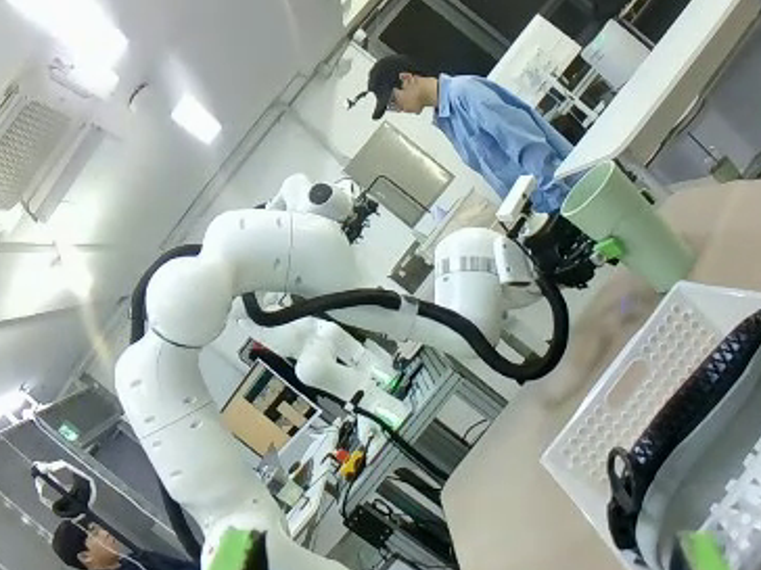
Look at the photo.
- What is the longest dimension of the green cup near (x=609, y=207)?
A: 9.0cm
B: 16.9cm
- B: 16.9cm
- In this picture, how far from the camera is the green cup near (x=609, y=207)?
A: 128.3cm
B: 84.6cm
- B: 84.6cm
